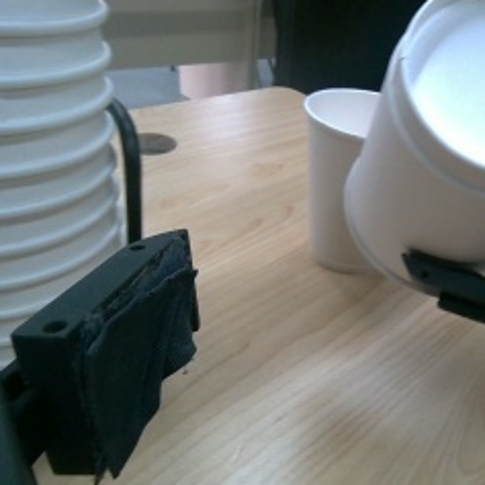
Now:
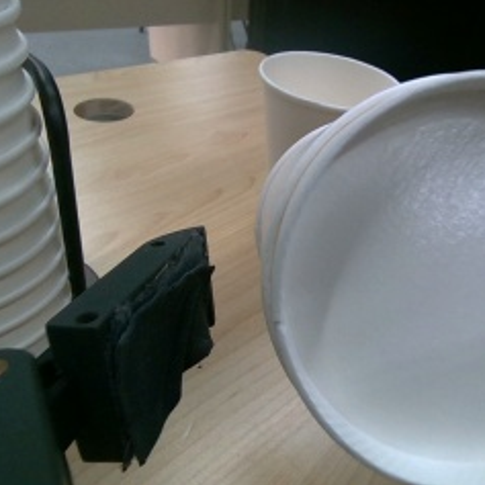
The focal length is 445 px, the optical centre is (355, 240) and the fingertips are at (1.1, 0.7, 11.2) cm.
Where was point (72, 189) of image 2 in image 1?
[139, 218]
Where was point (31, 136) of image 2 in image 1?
[107, 170]
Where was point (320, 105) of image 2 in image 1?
[360, 137]
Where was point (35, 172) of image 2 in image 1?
[108, 204]
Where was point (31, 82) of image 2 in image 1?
[112, 121]
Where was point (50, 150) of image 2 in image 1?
[124, 182]
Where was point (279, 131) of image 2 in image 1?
[322, 163]
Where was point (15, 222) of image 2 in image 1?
[88, 248]
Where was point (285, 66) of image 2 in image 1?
[328, 102]
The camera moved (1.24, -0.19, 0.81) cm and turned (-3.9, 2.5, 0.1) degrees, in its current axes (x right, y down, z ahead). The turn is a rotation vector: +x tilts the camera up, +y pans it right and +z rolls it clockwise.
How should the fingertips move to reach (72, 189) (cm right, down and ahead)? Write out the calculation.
Same point in image 1: (139, 218)
Lens distortion: small
Corrected for the turn = (139, 218) rotated by (3.9, -2.5, -0.1) degrees = (113, 187)
Disparity in x = 113 - 72 = 41 px
Pixels from centre = 113 - 355 = -242 px
Depth = (focal length * move right - pixels from centre * move ahead) / disparity = (445 * 1.24 - (-242) * 0.81) / 41 = (551.8 - (-196.02)) / 41 = 747.82 / 41 = 18.2 cm
Right of the camera = (x - centre x) * depth / focal length = (72 - 355) * 18.2 / 445 = -11.6 cm
Down from the camera = (y - centre y) * depth / focal length = (189 - 240) * 18.2 / 445 = -2.1 cm
From the fingertips = (right, down, depth) - fingertips = (-11.6, -2.1, 18.2) - (1.1, 0.7, 11.2) = (-12.7, -2.8, 7.0) cm
Between the fingers? no
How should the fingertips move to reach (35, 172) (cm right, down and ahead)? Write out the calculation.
Same point in image 1: (108, 204)
Lens distortion: small
Corrected for the turn = (108, 204) rotated by (3.9, -2.5, -0.1) degrees = (80, 172)
Disparity in x = 80 - 35 = 45 px
Pixels from centre = 80 - 355 = -275 px
Depth = (focal length * move right - pixels from centre * move ahead) / disparity = (445 * 1.24 - (-275) * 0.81) / 45 = (551.8 - (-222.75)) / 45 = 774.55 / 45 = 17.2 cm
Right of the camera = (x - centre x) * depth / focal length = (35 - 355) * 17.2 / 445 = -12.4 cm
Down from the camera = (y - centre y) * depth / focal length = (172 - 240) * 17.2 / 445 = -2.6 cm
From the fingertips = (right, down, depth) - fingertips = (-12.4, -2.6, 17.2) - (1.1, 0.7, 11.2) = (-13.5, -3.3, 6.0) cm
Between the fingers? no
